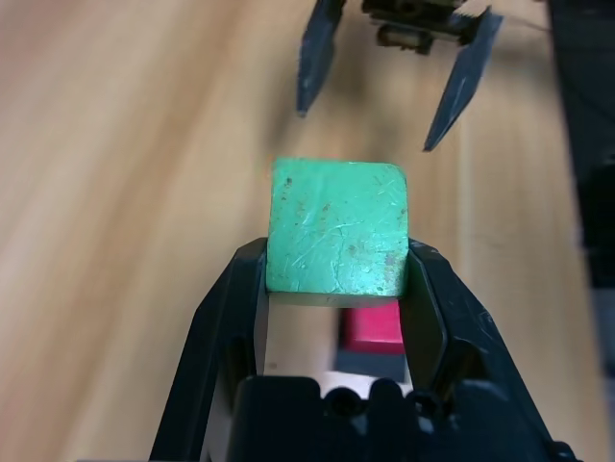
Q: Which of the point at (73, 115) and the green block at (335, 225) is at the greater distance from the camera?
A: Comparing the green block at (335, 225) and the point at (73, 115), the more distant object is the point at (73, 115).
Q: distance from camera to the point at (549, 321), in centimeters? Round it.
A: The point at (549, 321) lies at roughly 25 cm from the camera.
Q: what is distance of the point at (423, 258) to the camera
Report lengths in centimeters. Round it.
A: From the lens, the point at (423, 258) is about 10 cm away.
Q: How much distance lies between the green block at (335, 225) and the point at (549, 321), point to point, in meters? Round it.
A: Measured in 3D, the distance from the green block at (335, 225) to the point at (549, 321) is 0.21 m.
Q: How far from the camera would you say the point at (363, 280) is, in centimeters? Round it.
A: The camera is separated from the point at (363, 280) by 10 cm.
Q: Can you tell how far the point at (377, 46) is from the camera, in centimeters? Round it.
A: Along the camera's viewing axis, the point at (377, 46) is 36 cm out.
